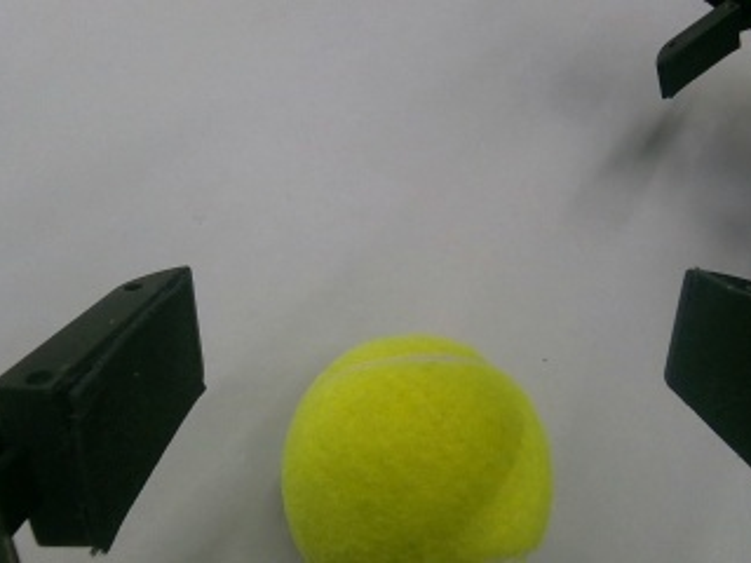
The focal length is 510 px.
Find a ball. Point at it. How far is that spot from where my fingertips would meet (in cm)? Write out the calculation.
Where the fingertips would meet: at (426, 310), depth ≈ 11.2 cm
Ball: at (416, 453), depth ≈ 9.8 cm
Ahead = object depth − fingertip depth = 9.8 − 11.2 = -1.4 cm
Right of the fingertips ≈ -0.3 cm
Down from the fingertips ≈ 2.7 cm
Distance = √(ahead² + right² + down²) = √((-1.4)² + (-0.3)² + 2.7²) = 3.1 cm
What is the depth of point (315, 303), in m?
0.18
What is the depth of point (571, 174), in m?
0.25
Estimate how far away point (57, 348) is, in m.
0.07
